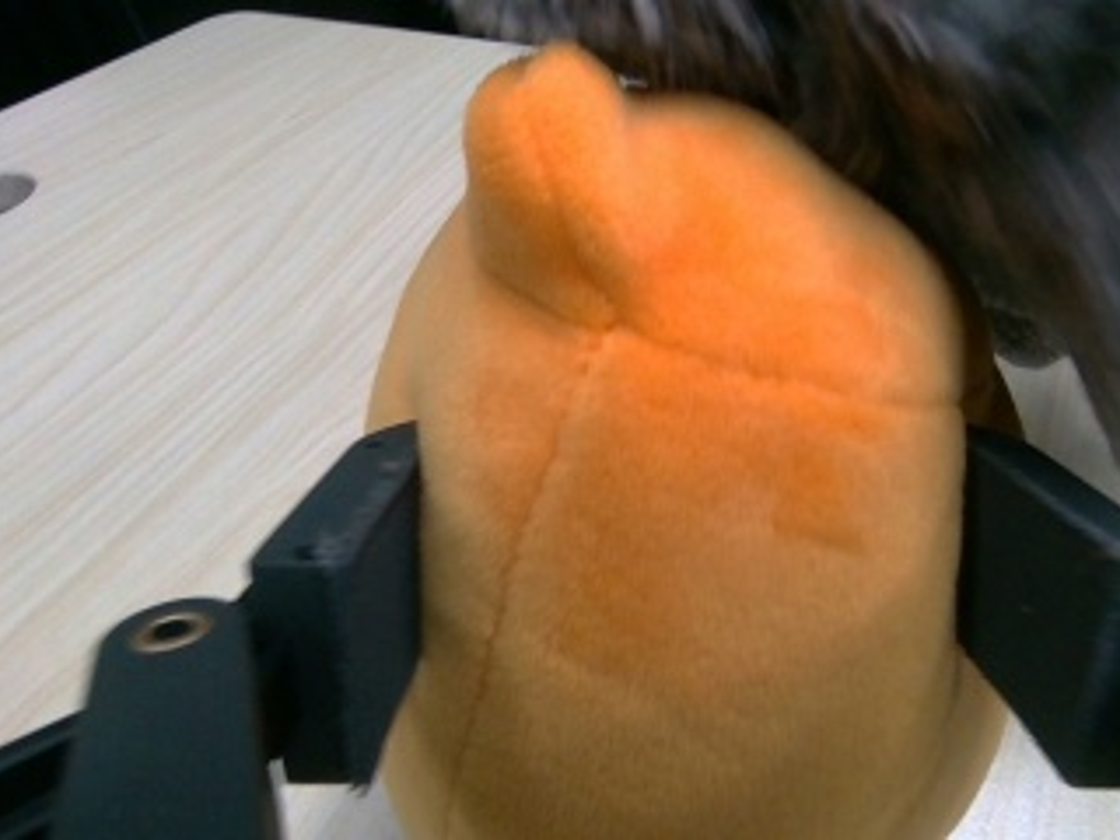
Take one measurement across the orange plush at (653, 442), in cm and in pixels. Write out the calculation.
Physical size ≈ 5.8 cm
Endpoints: (421, 442), (964, 442)
Size in the image = 964 - 421 = 543 px
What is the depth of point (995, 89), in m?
0.081
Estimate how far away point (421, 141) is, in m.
0.380
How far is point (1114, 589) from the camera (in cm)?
6.6
